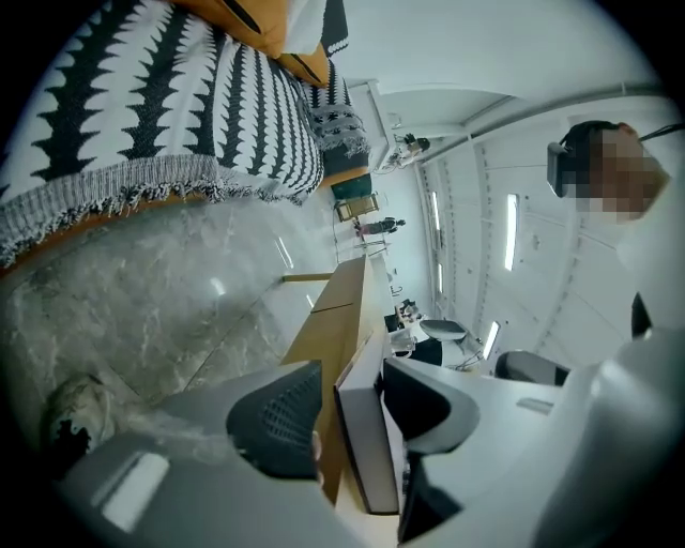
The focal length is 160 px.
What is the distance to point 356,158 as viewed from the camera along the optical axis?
53.6cm

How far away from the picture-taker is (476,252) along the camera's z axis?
3.055 m

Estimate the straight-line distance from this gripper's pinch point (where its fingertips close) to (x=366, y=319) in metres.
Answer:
0.147

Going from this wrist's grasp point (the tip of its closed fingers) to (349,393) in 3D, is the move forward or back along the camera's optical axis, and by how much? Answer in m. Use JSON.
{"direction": "back", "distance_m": 0.023}

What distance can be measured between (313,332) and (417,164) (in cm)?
565.0

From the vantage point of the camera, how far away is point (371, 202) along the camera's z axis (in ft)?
8.054

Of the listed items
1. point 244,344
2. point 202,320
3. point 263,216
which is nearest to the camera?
point 202,320

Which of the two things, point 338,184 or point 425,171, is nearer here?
point 338,184

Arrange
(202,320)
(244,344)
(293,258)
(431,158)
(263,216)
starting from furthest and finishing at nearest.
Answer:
1. (431,158)
2. (293,258)
3. (263,216)
4. (244,344)
5. (202,320)

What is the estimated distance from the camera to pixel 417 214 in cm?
471.4

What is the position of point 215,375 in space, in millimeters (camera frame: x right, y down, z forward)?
(-364, 269, 334)

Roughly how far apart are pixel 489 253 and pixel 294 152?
383.5 cm

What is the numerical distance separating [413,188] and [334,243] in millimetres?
4088

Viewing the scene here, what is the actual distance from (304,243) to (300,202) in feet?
1.953

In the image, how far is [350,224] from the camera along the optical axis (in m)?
3.545

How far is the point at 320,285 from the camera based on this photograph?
1.206 meters

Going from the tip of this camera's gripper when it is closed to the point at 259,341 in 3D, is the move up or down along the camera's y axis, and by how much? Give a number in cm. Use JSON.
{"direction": "down", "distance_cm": 18.2}

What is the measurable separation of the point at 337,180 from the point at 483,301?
13.828 ft

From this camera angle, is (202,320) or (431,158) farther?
(431,158)

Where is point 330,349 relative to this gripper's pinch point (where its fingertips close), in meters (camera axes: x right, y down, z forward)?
(-0.030, 0.039, 0.088)

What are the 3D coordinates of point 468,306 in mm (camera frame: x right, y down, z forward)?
(3218, 758, 3703)

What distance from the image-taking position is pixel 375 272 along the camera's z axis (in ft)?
10.288

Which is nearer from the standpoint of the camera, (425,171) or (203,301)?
(203,301)

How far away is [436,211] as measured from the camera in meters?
4.075

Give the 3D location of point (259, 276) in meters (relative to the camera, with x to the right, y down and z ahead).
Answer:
(-0.359, -0.006, 0.615)

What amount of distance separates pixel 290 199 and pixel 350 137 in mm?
324

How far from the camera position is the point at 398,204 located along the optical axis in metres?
4.690
